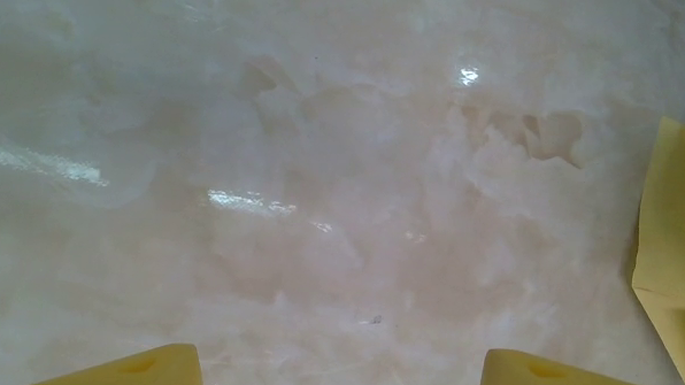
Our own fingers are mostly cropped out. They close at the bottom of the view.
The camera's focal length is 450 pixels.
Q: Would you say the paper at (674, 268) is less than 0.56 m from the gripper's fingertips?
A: yes
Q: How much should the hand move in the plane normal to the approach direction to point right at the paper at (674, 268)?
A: 0.192 m right, then 0.075 m down
